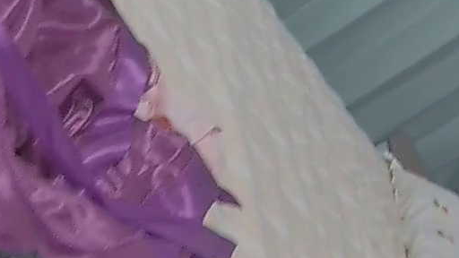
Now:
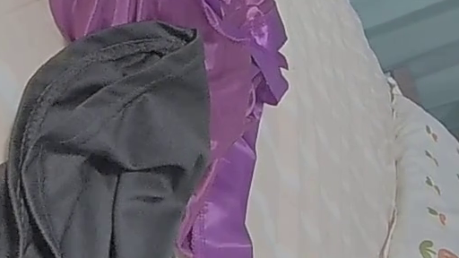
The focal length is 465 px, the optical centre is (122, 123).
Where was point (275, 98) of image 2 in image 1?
[223, 256]
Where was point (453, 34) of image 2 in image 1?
[443, 87]
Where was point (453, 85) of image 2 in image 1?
[455, 140]
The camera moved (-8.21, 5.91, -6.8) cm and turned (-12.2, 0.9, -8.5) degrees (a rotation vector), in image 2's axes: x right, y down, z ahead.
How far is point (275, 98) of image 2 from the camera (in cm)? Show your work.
Match in image 1: (223, 256)
Lens distortion: too large to triangulate
Depth ≈ 39.2 cm
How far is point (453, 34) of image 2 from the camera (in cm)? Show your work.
Match in image 1: (443, 87)
Lens distortion: too large to triangulate
Depth ≈ 125.3 cm
